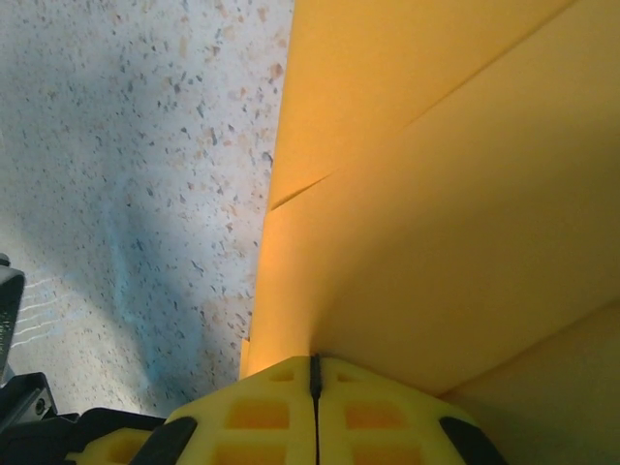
The spot at pixel (x=455, y=322) is at a depth of 6.5 cm.
The spot at pixel (x=103, y=289) has a depth from the camera of 18.9 cm.
The distance separating the spot at pixel (x=455, y=322) and the spot at pixel (x=272, y=140) is roughly 5.5 cm.
Of the spot at pixel (x=272, y=140) and the spot at pixel (x=518, y=437), the camera is farther from the spot at pixel (x=272, y=140).
Between the spot at pixel (x=337, y=117) and the spot at pixel (x=105, y=410), the nearer to the camera turns out to be the spot at pixel (x=337, y=117).
